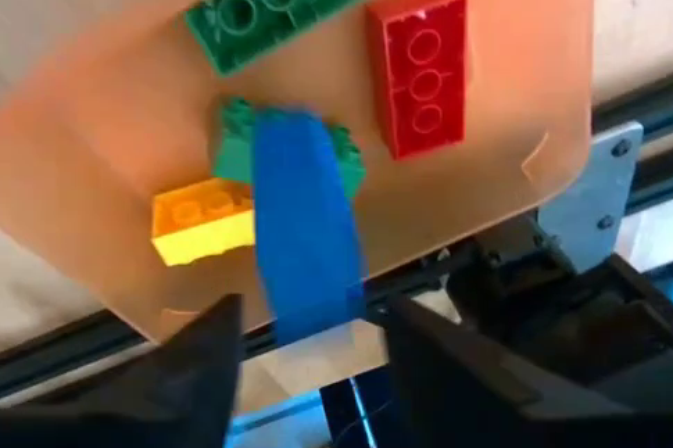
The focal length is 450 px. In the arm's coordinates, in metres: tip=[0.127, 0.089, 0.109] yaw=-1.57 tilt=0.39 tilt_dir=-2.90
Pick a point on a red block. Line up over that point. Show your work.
Red block: pixel (426, 70)
Spot straight below the gripper: (275, 98)
Error right in the picture: about 0.054 m
Error up in the picture: about 0.021 m
Picture right, in the arm's axes = (cos(yaw), sin(yaw)) = (cos(-1.57), sin(-1.57)) = (0.001, -1.000)
Picture up, in the arm's axes = (-sin(yaw), cos(yaw)) = (1.000, 0.001)
Move = error right * picture right + error up * picture up = 0.054 * (0.001, -1.000) + 0.021 * (1.000, 0.001) = (0.021, -0.054) m
Goal = tip + move = (0.127, 0.089) + (0.021, -0.054) = (0.148, 0.035) m
Distance to move = sqrt(0.021^2 + (-0.054)^2) = 0.058 m
Lined up before moving (within 0.02 m)? 0.058 >= 0.02, so no
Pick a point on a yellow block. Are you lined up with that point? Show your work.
Yellow block: pixel (201, 219)
Spot straight below the gripper: (275, 98)
Error right in the picture: about -0.035 m
Error up in the picture: about -0.041 m
Picture right, in the arm's axes = (cos(yaw), sin(yaw)) = (cos(-1.57), sin(-1.57)) = (0.001, -1.000)
Picture up, in the arm's axes = (-sin(yaw), cos(yaw)) = (1.000, 0.001)
Move = error right * picture right + error up * picture up = -0.035 * (0.001, -1.000) + (-0.041) * (1.000, 0.001) = (-0.041, 0.035) m
Goal = tip + move = (0.127, 0.089) + (-0.041, 0.035) = (0.086, 0.124) m
Distance to move = sqrt((-0.041)^2 + 0.035^2) = 0.054 m
Lined up (within 0.02 m)? 0.054 >= 0.02, so no
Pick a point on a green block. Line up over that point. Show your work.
Green block: pixel (257, 21)
Spot straight below the gripper: (275, 98)
Error right in the picture: about -0.009 m
Error up in the picture: about 0.041 m
Picture right, in the arm's axes = (cos(yaw), sin(yaw)) = (cos(-1.57), sin(-1.57)) = (0.001, -1.000)
Picture up, in the arm's axes = (-sin(yaw), cos(yaw)) = (1.000, 0.001)
Move = error right * picture right + error up * picture up = -0.009 * (0.001, -1.000) + 0.041 * (1.000, 0.001) = (0.041, 0.009) m
Goal = tip + move = (0.127, 0.089) + (0.041, 0.009) = (0.168, 0.098) m
Distance to move = sqrt(0.041^2 + 0.009^2) = 0.042 m
Lined up before moving (within 0.02 m)? 0.042 >= 0.02, so no
